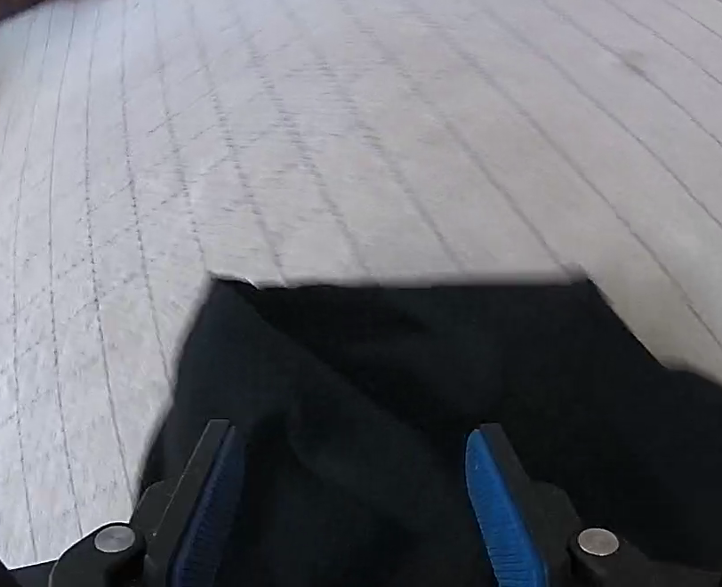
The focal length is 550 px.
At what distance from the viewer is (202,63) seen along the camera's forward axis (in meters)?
0.35

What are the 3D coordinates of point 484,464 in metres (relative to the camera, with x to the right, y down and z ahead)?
(0.024, 0.034, 0.103)

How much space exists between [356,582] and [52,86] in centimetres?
47.6

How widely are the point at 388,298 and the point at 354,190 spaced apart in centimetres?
7.1

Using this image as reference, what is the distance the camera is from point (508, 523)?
8.8 centimetres

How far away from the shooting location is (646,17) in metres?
0.26

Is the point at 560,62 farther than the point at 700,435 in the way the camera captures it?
Yes

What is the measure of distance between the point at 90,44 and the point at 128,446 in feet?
1.32

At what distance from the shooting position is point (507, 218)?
0.22m

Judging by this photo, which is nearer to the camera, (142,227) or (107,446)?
(107,446)

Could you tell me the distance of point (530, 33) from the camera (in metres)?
0.27

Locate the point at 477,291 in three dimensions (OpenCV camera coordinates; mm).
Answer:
(41, -1, 193)

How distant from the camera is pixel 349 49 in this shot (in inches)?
12.00

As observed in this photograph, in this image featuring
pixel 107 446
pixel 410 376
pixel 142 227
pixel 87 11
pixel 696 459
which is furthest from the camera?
pixel 87 11

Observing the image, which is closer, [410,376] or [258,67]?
[410,376]

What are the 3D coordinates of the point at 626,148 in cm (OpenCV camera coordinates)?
(11.8, -6.4, 21.8)

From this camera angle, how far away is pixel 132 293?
0.866ft

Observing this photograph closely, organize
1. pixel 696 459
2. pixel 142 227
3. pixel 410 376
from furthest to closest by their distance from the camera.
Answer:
1. pixel 142 227
2. pixel 410 376
3. pixel 696 459

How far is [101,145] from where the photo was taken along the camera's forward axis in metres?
0.34

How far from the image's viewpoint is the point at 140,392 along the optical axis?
0.23 m

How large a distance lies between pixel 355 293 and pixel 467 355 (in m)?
0.05

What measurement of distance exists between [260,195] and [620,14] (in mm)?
229
